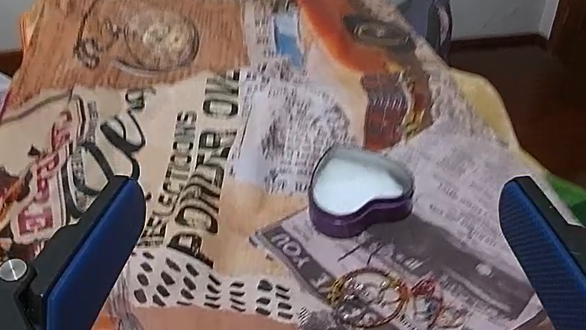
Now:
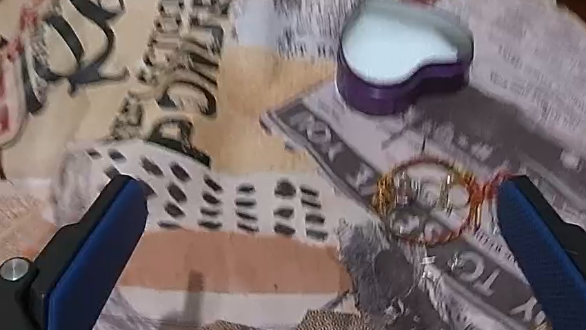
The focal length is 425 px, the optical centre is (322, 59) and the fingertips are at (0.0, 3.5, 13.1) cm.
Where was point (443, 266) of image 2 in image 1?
out of view
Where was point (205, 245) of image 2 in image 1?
[209, 316]
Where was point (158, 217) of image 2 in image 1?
[177, 298]
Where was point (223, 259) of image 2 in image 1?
[220, 326]
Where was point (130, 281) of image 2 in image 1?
out of view
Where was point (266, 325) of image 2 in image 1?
out of view
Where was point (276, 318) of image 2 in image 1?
out of view
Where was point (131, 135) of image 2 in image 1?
[156, 242]
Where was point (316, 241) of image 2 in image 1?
[284, 319]
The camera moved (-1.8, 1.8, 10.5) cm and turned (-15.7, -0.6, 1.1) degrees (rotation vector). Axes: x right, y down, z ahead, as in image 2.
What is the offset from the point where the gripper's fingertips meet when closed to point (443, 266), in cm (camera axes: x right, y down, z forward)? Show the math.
In image 1: out of view, so can't triangulate
Depth by eye ≈ 19.0 cm
Right of the camera ≈ 6.1 cm
Down from the camera ≈ 10.4 cm
From the fingertips = (right, down, depth) - fingertips = (6.1, 10.4, 19.0) - (0.0, 3.5, 13.1) = (6.1, 6.9, 5.9) cm
Between the fingers? no
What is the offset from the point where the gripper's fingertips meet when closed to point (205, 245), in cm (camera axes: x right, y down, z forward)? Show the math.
In image 1: (209, 316)
Lens distortion: too large to triangulate
Depth by eye ≈ 17.2 cm
Right of the camera ≈ -5.2 cm
Down from the camera ≈ 8.3 cm
From the fingertips = (right, down, depth) - fingertips = (-5.2, 8.3, 17.2) - (0.0, 3.5, 13.1) = (-5.2, 4.8, 4.1) cm
Between the fingers? no
